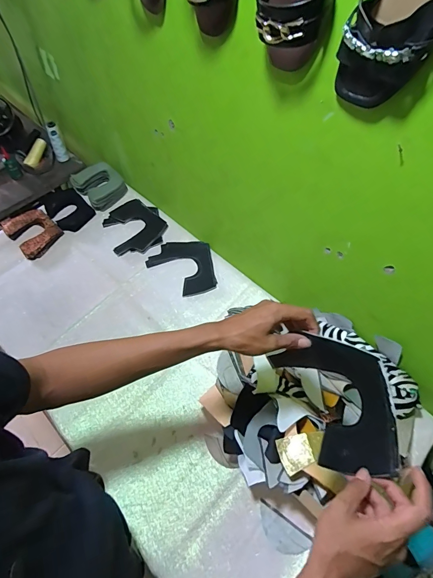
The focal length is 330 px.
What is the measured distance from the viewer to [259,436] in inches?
25.72

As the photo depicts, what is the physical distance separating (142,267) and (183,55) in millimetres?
539

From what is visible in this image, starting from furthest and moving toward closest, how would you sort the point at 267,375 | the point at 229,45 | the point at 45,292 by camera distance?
the point at 45,292
the point at 267,375
the point at 229,45

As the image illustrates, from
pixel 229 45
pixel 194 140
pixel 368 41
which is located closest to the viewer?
pixel 368 41

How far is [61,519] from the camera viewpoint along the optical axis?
0.33 metres

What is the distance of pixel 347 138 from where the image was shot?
1.652 ft

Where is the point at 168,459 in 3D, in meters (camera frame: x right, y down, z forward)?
(-0.104, 0.352, 0.709)

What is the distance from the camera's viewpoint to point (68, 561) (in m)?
0.29

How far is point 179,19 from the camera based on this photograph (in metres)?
0.54

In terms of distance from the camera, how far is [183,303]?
89.5 centimetres

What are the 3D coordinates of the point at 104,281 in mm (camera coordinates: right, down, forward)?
(-318, -24, 902)

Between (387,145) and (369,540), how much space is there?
1.533 feet

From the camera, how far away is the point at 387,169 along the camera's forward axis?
1.615 feet

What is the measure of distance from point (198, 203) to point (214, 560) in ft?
2.56

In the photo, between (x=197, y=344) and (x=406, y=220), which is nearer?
(x=197, y=344)

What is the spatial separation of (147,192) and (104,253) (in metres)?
0.25

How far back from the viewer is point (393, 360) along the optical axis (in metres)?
0.75

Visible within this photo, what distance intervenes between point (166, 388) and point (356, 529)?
0.48 metres

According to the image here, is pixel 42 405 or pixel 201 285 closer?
pixel 42 405

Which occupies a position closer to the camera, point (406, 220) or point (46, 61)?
point (406, 220)

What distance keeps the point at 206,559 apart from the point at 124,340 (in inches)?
18.82

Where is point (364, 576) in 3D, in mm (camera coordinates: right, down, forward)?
(142, 280, 361)

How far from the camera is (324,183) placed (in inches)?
24.16
